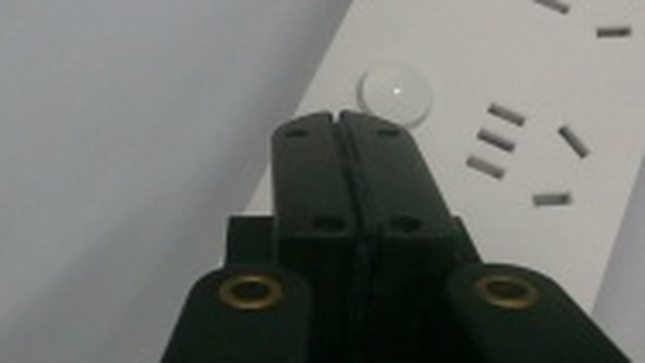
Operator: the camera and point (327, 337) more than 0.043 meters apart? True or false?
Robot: True
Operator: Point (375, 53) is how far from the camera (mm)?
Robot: 160 millimeters
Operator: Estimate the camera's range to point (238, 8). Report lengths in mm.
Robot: 193 millimeters
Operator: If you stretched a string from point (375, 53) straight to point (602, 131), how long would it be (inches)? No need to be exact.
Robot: 2 inches
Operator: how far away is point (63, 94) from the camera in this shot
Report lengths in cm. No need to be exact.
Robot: 18 centimeters
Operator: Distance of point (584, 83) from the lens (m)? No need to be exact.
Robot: 0.16 meters
